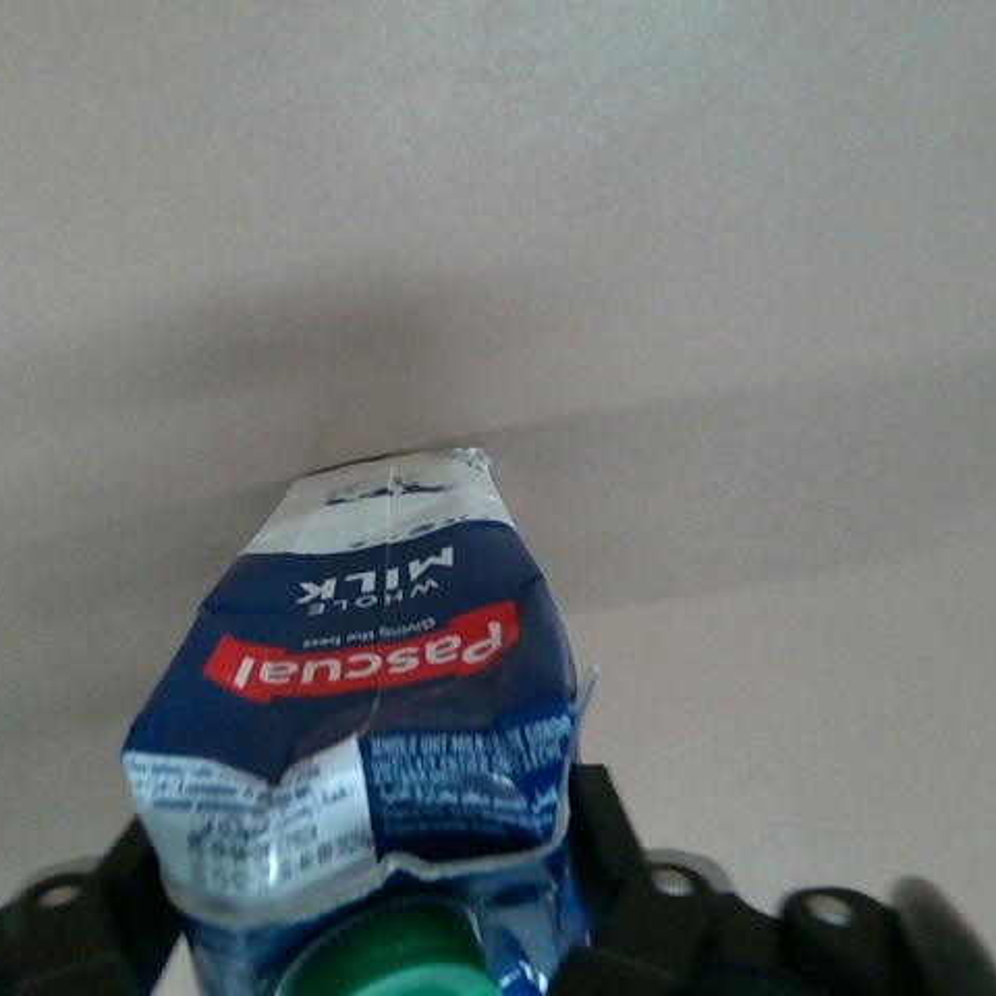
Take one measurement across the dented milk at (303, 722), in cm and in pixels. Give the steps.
Real size ≈ 7.7 cm
Opposite edges: (135, 722), (579, 722)
Apparent size = 579 − 135 = 444 px
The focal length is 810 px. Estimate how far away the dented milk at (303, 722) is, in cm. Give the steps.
Distance = focal length × real size / apparent size = 810 × 7.7 / 444 = 14.0 cm
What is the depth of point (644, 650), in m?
0.326
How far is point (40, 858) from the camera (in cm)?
36.2
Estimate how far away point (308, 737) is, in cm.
13.1
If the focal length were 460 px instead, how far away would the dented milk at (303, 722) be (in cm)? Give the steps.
Distance = focal length × real size / apparent size = 460 × 7.7 / 444 = 8.0 cm
